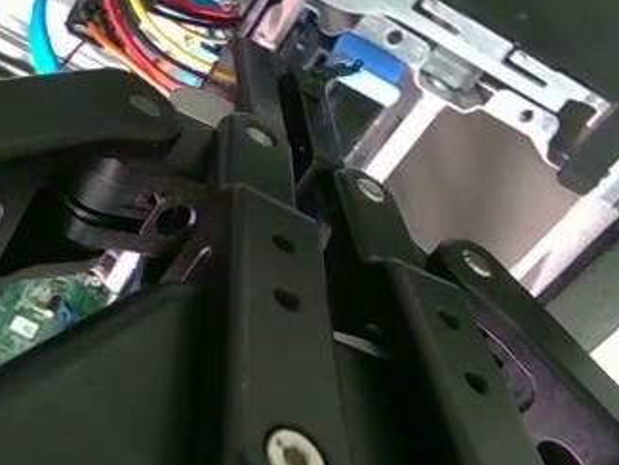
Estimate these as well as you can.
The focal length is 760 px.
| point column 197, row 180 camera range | 111 mm. |
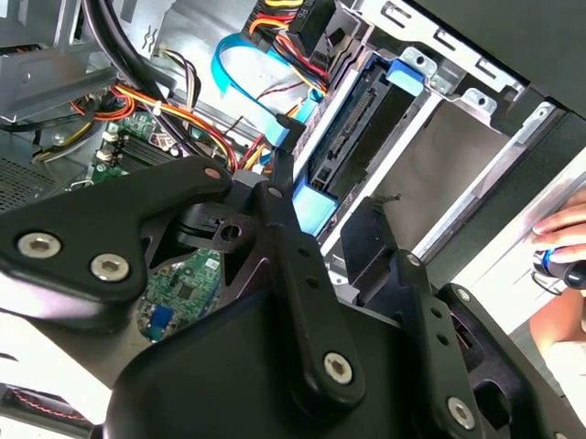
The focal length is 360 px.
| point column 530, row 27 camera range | 138 mm. |
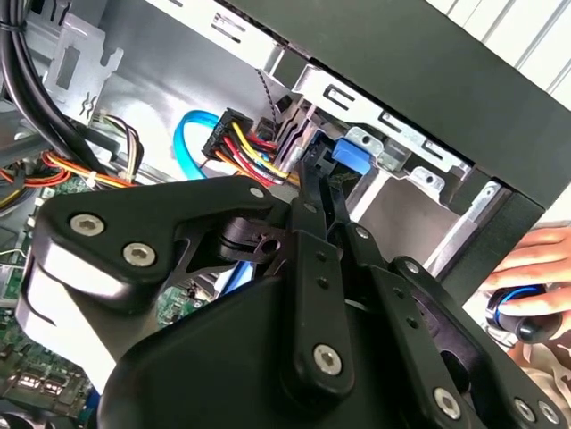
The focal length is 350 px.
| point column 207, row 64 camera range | 281 mm. |
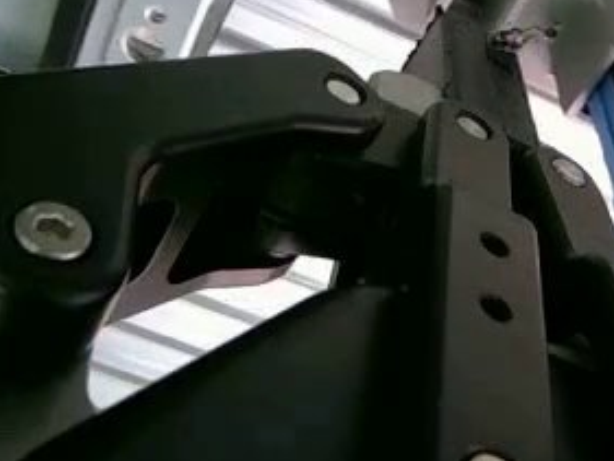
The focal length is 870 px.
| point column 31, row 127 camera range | 86 mm. |
